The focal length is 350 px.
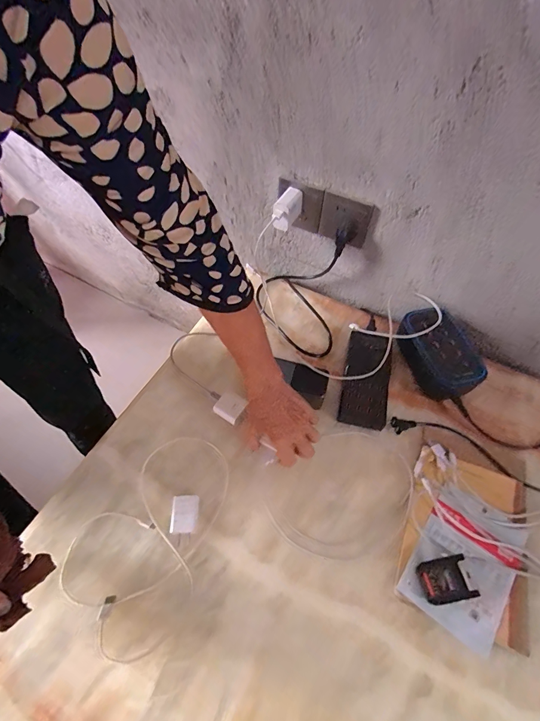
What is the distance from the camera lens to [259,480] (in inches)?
20.35

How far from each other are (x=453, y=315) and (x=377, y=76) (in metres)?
0.392

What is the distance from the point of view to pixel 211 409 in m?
0.568

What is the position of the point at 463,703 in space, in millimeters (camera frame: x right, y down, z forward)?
(216, 383, 393)

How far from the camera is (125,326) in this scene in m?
1.325

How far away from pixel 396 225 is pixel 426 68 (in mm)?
201

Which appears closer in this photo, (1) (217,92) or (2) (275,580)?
(2) (275,580)

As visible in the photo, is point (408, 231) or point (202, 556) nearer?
point (202, 556)

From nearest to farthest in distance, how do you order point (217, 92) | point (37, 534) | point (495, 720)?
point (495, 720), point (37, 534), point (217, 92)

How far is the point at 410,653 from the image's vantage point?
415mm

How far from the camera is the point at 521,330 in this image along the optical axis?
59.3 centimetres

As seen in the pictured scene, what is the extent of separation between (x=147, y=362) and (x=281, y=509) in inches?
38.64

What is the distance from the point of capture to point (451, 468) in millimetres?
524

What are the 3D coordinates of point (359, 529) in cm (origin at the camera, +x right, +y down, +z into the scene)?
(12.3, 23.4, 48.7)

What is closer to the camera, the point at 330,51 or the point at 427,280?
the point at 330,51

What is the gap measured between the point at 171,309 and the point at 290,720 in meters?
1.060

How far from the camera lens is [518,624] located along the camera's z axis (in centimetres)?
43.2

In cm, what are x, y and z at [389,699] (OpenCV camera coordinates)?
(13.4, 38.0, 39.6)

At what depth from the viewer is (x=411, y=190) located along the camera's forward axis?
1.729 ft

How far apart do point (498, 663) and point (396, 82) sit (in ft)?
2.336

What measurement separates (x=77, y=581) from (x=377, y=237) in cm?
67.0

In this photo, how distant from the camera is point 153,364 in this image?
1.334m

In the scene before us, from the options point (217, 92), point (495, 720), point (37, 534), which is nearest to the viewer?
point (495, 720)
